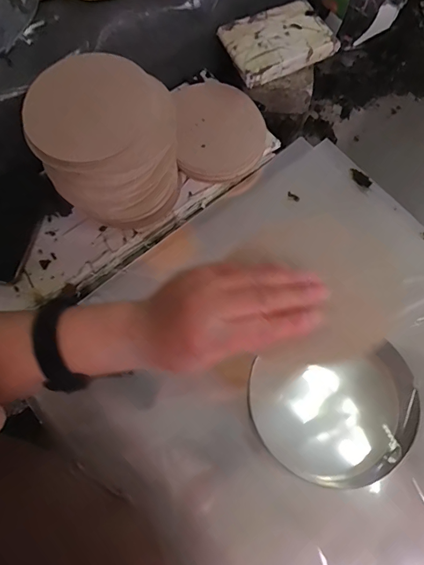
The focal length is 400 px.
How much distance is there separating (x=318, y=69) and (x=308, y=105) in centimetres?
7.9

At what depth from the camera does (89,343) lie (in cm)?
31.8

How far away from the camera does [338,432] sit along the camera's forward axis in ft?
1.448

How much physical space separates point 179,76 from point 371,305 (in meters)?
0.447

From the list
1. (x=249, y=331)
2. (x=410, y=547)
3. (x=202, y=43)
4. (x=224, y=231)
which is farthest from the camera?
(x=202, y=43)

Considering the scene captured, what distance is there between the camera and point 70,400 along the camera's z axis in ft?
1.825

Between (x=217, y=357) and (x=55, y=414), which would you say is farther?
(x=55, y=414)

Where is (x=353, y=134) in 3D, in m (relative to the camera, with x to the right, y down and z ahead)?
(0.215, -0.223, 0.607)

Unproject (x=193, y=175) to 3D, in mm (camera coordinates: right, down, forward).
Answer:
(-25, -144, 546)

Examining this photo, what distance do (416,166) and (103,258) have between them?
46.6cm

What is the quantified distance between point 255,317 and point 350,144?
1.446 feet

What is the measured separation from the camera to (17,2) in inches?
19.37

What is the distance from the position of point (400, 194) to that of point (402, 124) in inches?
5.11

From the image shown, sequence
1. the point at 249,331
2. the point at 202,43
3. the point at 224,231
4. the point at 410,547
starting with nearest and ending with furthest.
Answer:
the point at 249,331, the point at 410,547, the point at 224,231, the point at 202,43

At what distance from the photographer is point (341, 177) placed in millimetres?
568

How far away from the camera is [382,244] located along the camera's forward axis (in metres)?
0.528

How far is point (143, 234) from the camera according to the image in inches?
21.39

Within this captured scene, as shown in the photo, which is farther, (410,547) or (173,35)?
(173,35)

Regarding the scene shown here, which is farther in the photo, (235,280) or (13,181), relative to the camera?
(13,181)

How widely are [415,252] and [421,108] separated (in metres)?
0.253

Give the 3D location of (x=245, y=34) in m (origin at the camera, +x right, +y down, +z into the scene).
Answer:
(0.047, -0.349, 0.574)

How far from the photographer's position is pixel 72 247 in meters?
0.538

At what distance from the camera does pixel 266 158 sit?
584 mm
